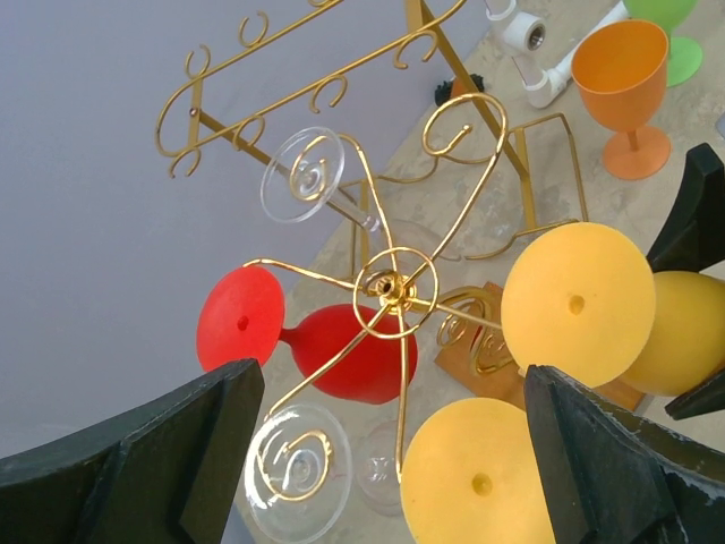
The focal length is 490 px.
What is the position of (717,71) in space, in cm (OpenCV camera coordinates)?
(41.8, -23.6, 52.7)

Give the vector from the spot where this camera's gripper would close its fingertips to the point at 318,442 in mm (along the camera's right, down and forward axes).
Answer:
(-31, 67, 118)

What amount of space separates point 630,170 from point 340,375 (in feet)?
1.397

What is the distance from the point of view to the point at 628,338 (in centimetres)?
18.6

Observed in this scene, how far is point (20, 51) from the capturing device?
46.7 cm

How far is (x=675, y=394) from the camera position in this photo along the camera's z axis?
259 millimetres

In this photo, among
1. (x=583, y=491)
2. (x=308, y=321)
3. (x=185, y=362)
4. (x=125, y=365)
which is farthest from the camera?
(x=185, y=362)

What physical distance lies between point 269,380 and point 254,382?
629 mm

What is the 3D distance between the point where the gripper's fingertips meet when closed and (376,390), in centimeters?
25.7

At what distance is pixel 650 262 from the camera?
0.284 metres

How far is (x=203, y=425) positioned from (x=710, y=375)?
0.263 m

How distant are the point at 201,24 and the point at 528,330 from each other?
0.487 meters

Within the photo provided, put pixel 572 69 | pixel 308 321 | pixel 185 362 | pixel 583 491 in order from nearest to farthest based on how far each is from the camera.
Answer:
pixel 583 491, pixel 308 321, pixel 572 69, pixel 185 362

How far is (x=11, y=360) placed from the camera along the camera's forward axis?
23.65 inches

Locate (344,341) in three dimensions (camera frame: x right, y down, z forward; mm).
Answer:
(-12, 50, 355)

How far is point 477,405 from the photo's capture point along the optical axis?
8.47 inches

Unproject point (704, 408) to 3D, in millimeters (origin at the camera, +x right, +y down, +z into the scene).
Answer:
(192, 77, 252)

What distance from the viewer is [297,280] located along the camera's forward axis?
0.788 metres

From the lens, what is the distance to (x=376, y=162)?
760 mm

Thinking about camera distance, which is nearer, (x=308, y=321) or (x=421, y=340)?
(x=308, y=321)

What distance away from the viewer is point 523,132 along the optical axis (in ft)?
1.961

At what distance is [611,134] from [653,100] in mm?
145

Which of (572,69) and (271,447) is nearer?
(271,447)

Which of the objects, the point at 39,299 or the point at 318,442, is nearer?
the point at 318,442

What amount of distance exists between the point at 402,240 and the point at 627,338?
520 mm

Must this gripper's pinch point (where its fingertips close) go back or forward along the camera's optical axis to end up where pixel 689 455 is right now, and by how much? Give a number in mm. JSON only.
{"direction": "back", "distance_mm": 77}

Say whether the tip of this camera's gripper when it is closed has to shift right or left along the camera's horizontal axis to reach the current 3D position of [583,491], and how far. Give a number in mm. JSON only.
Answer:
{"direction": "right", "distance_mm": 35}
